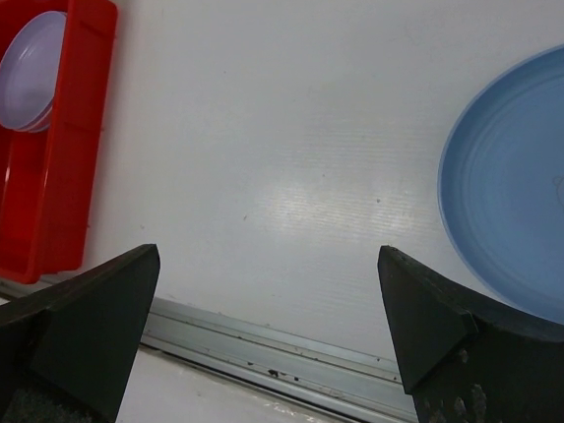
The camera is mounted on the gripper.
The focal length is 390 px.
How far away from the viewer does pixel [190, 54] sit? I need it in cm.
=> approx. 48.5 cm
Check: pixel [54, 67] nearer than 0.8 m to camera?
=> yes
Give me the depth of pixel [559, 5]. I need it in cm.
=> approx. 29.0 cm
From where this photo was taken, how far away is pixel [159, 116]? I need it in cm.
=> approx. 50.2 cm
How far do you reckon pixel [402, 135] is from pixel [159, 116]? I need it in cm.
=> approx. 31.6 cm
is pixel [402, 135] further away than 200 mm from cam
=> yes
